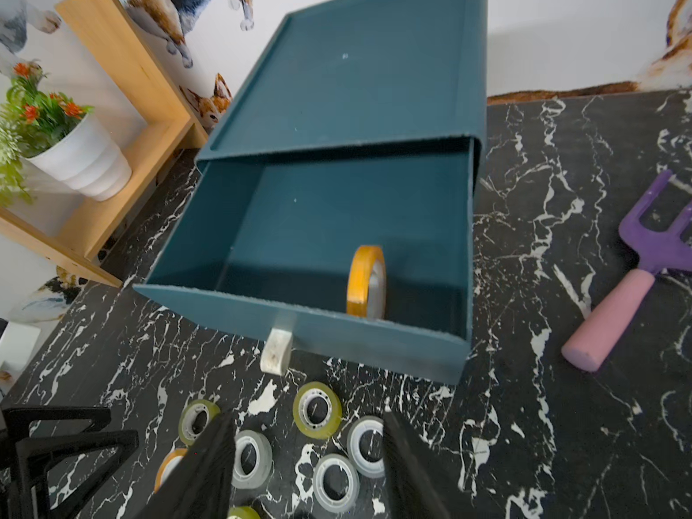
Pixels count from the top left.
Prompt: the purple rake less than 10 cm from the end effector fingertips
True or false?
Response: False

